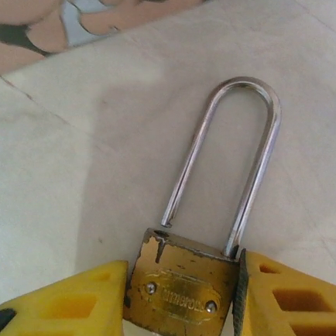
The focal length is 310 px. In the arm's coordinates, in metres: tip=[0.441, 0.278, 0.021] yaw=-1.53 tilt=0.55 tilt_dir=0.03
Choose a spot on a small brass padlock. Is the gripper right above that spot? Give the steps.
Small brass padlock: pixel (181, 293)
Going straight down, the gripper lands at: (182, 275)
Error right in the image ≈ 0.000 m
Error up in the image ≈ -0.002 m
Image right, in the arm's axes = (cos(yaw), sin(yaw)) = (cos(-1.53), sin(-1.53)) = (0.041, -0.999)
Image up, in the arm's axes = (-sin(yaw), cos(yaw)) = (0.999, 0.041)
Move = error right × image right + error up × image up = 0.000 × (0.041, -0.999) + (-0.002) × (0.999, 0.041) = (-0.002, 0.000) m
Goal = tip + move = (0.441, 0.278) + (-0.002, 0.000) = (0.439, 0.278) m
Distance to move = √((-0.002)² + 0.000²) = 0.002 m
Lined up (within 0.02 m)? 0.002 < 0.02, so yes
